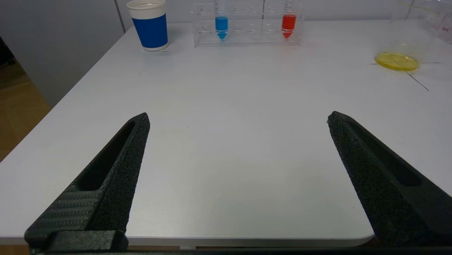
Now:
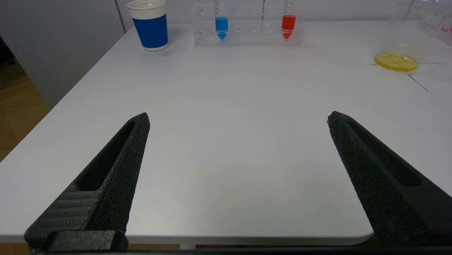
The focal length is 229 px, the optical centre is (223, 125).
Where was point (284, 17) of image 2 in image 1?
[285, 16]
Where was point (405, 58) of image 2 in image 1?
[406, 58]
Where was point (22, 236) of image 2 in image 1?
[22, 237]
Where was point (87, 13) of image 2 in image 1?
[86, 13]
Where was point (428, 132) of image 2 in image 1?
[429, 132]
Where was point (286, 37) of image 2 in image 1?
[286, 36]
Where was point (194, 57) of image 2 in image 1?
[193, 57]
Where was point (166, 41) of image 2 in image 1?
[165, 41]
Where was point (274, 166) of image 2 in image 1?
[274, 167]
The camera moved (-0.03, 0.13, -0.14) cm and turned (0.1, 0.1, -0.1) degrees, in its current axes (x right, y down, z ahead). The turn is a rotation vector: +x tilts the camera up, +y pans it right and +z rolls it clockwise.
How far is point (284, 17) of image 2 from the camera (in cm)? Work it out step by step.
Match in image 1: (285, 16)
Lens distortion: small
With the camera's turn undone = (285, 16) rotated by (-0.1, -0.1, 0.1) degrees = (285, 17)
Disparity in x = 285 - 284 = 1 px, too small to triangulate
Depth: about 48.1 cm
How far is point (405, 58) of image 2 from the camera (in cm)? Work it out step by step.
Match in image 1: (406, 58)
Lens distortion: small
With the camera's turn undone = (406, 58) rotated by (-0.1, -0.1, 0.1) degrees = (405, 59)
Disparity in y = 59 - 58 = 1 px, too small to triangulate
Depth: about 41.7 cm
